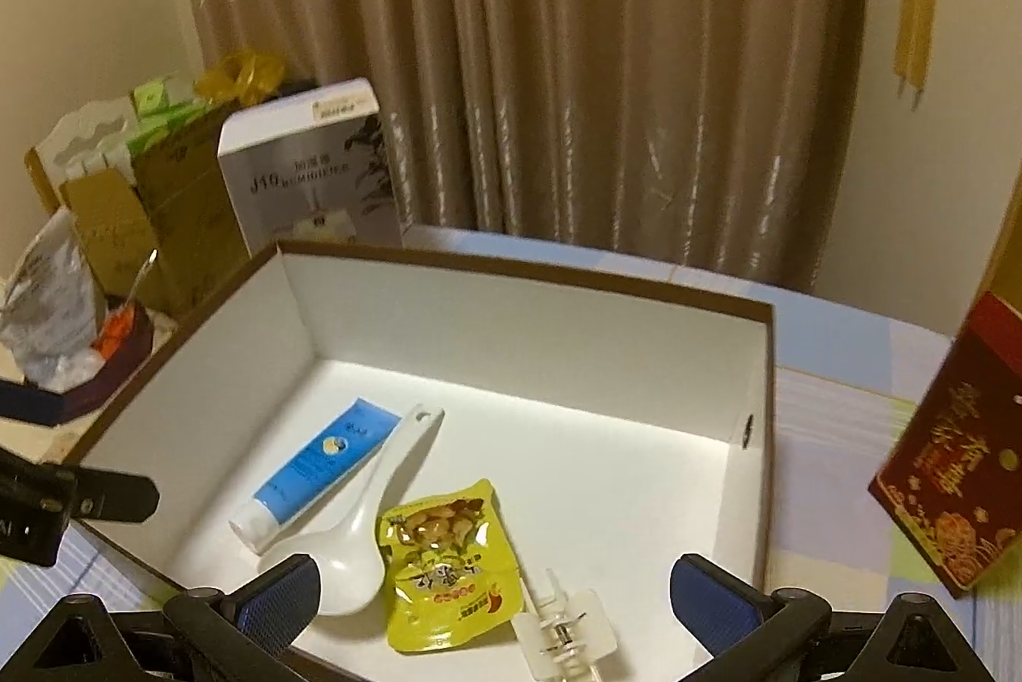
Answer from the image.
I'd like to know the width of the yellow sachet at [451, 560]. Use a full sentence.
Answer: The estimated width of the yellow sachet at [451, 560] is 0.076 metres.
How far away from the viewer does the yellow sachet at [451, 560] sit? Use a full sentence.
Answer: Measured from the camera, the yellow sachet at [451, 560] is 0.306 metres away.
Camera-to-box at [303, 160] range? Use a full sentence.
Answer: From the viewpoint of this photo, the box at [303, 160] is 0.395 metres away.
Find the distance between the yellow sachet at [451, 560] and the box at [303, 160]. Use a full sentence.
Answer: distance from the yellow sachet at [451, 560] to the box at [303, 160] is roughly 0.322 metres
